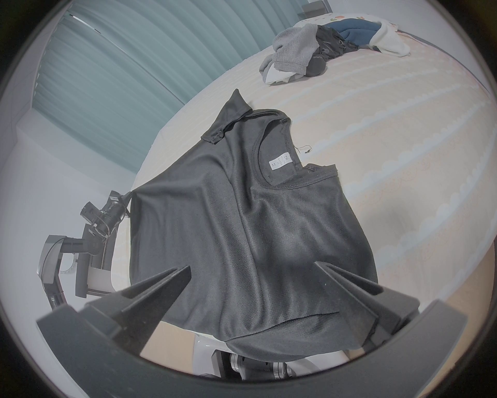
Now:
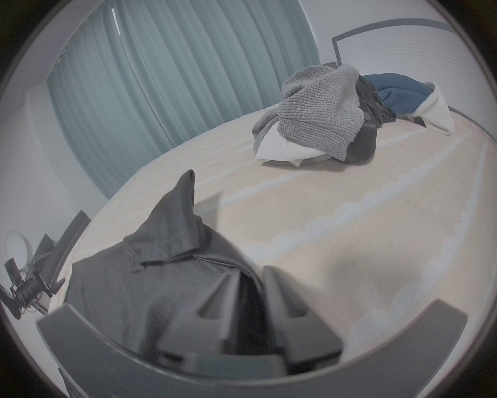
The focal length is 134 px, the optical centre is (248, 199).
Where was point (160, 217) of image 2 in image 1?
[230, 109]
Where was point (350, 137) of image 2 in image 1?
[305, 64]
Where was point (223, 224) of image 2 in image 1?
[258, 107]
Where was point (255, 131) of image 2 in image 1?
[260, 70]
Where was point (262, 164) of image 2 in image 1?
[270, 85]
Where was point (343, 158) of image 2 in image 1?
[304, 74]
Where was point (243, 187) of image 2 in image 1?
[263, 95]
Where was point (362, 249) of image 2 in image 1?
[309, 97]
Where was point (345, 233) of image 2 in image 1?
[303, 95]
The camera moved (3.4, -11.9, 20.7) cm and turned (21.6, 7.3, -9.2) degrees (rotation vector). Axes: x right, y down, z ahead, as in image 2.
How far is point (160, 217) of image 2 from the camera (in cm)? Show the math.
Match in image 1: (230, 109)
Lens distortion: too large to triangulate
Depth by eye ≈ 12.1 cm
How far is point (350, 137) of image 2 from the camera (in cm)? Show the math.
Match in image 1: (305, 64)
Lens distortion: too large to triangulate
Depth by eye ≈ 9.9 cm
